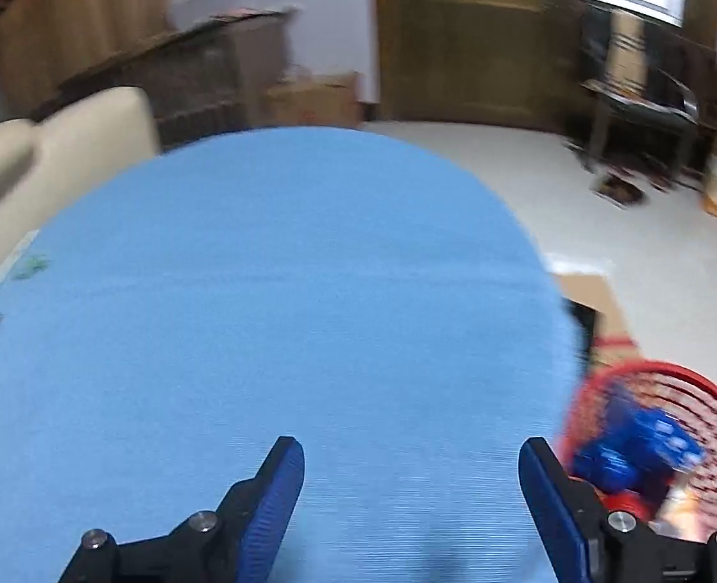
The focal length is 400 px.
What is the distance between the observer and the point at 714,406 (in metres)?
0.261

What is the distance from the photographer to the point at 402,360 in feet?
0.884

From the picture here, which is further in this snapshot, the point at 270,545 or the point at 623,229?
the point at 623,229

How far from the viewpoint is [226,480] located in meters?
0.216

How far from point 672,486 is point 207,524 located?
1.197ft

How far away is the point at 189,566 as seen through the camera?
0.193 ft

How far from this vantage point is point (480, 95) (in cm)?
230.8

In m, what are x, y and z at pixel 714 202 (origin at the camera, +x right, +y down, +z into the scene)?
(1.919, -0.589, 1.475)

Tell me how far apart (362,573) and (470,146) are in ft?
7.599

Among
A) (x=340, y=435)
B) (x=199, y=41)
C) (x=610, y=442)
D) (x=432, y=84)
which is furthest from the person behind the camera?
(x=432, y=84)

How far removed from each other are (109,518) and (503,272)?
1.207 feet

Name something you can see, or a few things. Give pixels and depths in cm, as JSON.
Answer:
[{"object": "counter", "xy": [256, 313], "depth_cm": 32.3}]

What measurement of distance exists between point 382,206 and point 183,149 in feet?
1.699

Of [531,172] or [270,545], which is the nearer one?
[270,545]

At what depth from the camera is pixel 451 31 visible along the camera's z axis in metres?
2.047

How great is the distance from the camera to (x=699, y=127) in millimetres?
1539

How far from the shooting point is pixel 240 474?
21.8 cm

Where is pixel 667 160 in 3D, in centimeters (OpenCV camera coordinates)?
(188.4, -91.8, 181.8)
